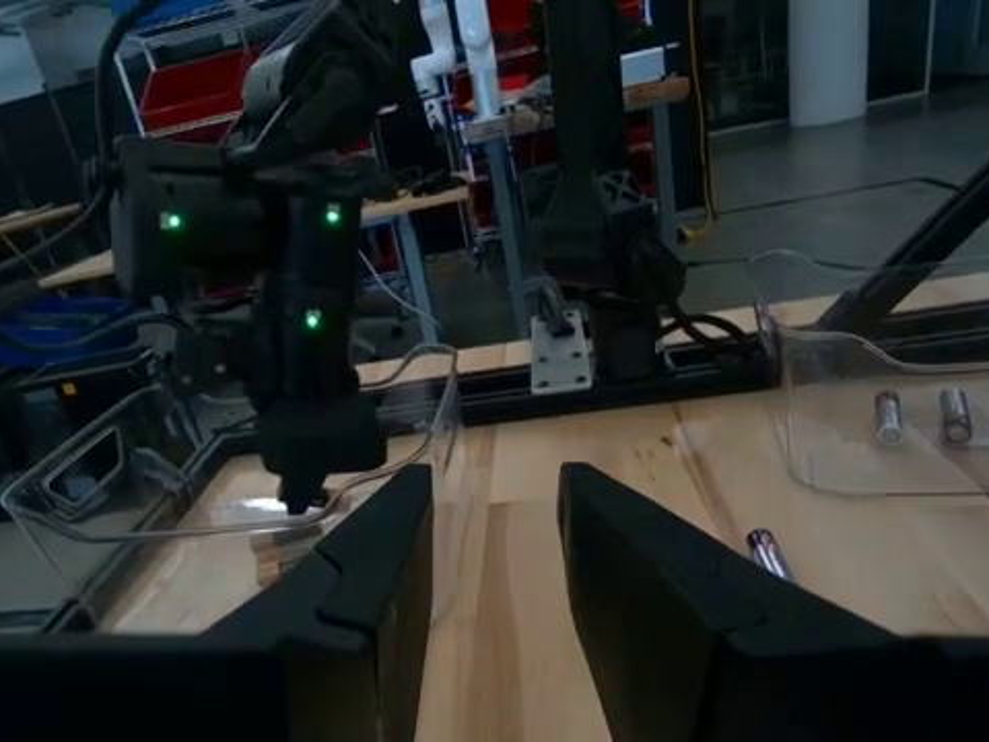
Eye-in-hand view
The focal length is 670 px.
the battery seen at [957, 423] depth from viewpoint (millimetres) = 412
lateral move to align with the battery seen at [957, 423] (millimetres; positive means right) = 319
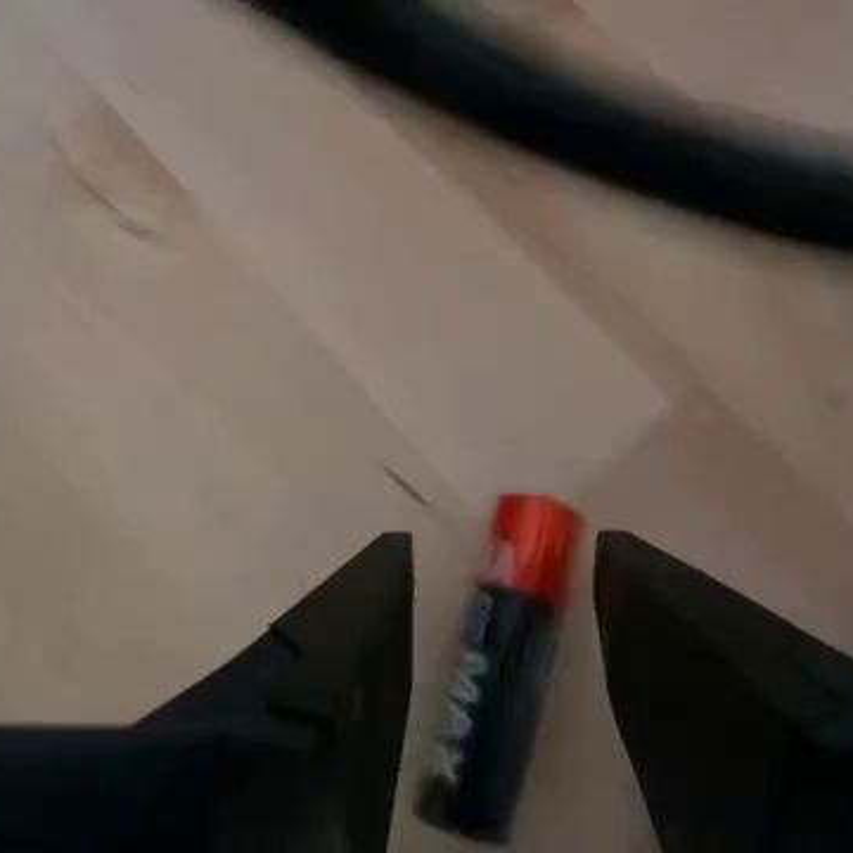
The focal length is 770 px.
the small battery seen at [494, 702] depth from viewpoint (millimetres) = 107
